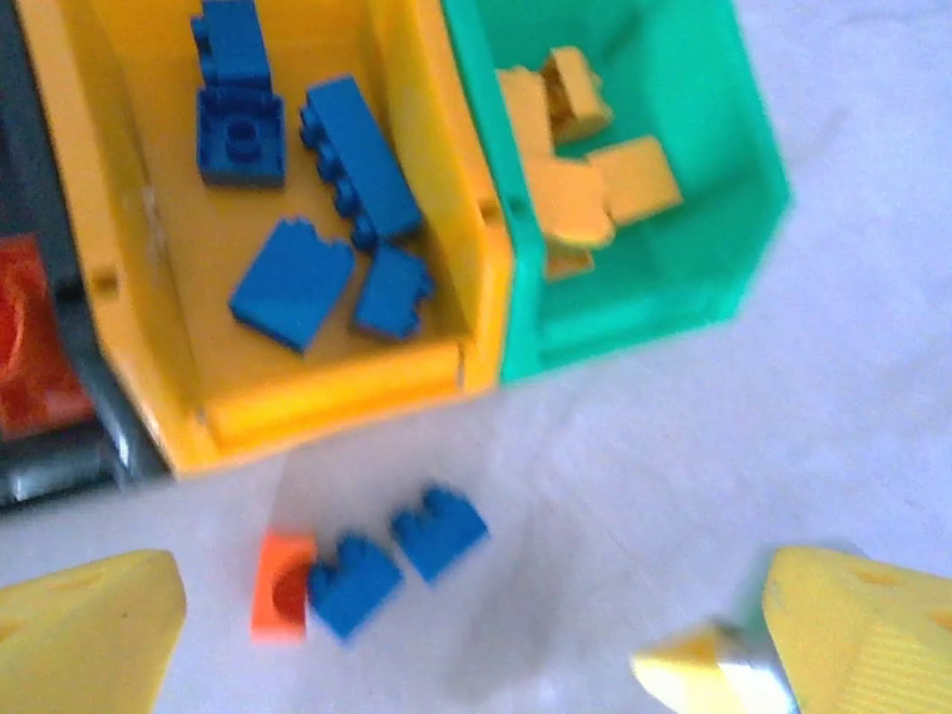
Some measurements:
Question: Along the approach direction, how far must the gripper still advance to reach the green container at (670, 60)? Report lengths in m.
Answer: approximately 0.221 m

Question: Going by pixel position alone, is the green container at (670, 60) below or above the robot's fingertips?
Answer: above

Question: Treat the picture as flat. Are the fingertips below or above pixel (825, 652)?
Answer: above

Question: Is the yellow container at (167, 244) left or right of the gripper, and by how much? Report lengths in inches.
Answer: left by 4.7 in

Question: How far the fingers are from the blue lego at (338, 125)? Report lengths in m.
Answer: approximately 0.196 m

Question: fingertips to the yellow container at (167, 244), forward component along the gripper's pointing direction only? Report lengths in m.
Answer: approximately 0.160 m

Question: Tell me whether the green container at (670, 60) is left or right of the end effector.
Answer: right

